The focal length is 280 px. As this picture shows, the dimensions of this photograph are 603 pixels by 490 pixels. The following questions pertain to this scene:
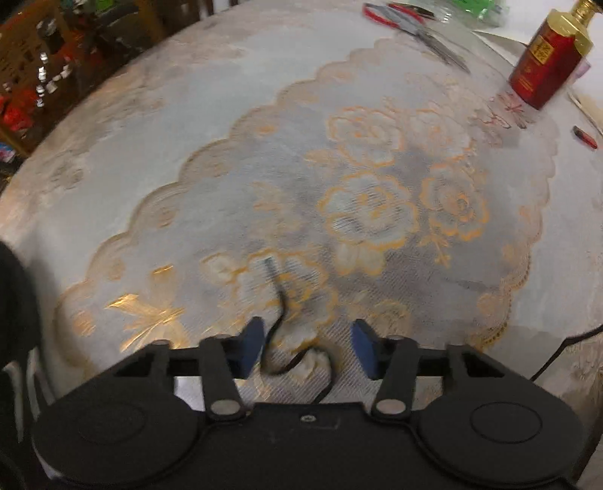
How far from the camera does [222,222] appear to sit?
0.192 metres

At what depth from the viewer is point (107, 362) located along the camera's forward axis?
0.511 ft

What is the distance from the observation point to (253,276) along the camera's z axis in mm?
182

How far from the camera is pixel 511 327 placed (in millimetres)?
178

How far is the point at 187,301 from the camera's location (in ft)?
0.571

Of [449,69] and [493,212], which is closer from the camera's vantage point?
[493,212]

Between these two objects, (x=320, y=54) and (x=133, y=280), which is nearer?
(x=133, y=280)

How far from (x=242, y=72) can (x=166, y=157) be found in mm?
127

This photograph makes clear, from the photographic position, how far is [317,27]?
0.279 meters

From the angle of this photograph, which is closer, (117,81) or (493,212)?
(493,212)

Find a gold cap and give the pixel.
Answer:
[585, 11]

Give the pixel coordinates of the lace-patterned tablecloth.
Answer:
[377,169]

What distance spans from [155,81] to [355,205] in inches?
10.64

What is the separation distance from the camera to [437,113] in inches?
9.36

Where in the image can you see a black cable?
(567,340)

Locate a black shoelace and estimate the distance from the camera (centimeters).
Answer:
(282, 307), 17.7 centimeters

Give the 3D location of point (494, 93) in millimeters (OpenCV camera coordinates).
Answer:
(249, -220, 265)

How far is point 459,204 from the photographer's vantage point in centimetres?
20.7

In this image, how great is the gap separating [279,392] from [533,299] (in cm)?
22.3

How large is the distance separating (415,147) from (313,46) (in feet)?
0.590

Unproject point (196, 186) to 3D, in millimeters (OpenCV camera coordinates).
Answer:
(-86, -55, 200)
